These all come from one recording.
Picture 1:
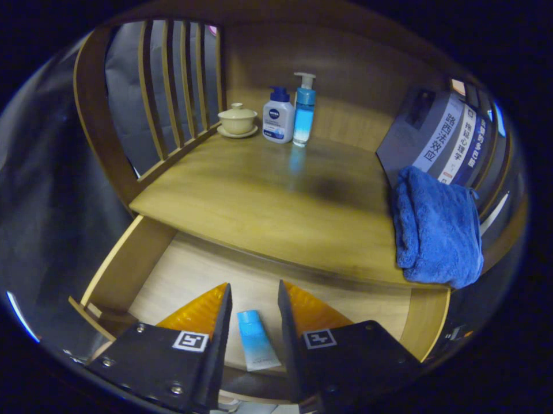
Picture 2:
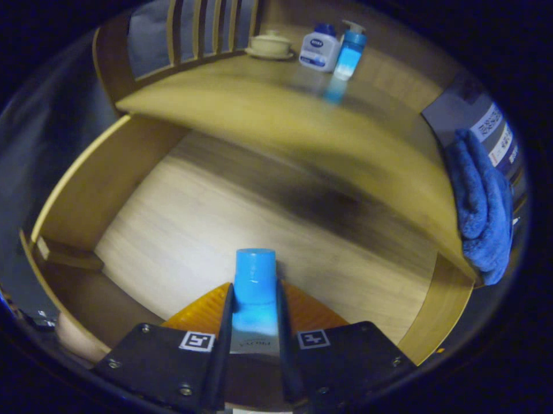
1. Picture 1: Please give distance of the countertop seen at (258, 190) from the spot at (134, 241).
20.2 cm.
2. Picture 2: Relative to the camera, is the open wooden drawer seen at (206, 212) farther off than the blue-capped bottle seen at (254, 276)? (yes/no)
Yes.
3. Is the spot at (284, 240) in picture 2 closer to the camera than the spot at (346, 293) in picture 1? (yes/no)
Yes.
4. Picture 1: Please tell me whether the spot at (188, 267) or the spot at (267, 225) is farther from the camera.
The spot at (188, 267).
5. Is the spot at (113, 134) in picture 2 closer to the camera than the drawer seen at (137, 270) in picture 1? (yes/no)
Yes.
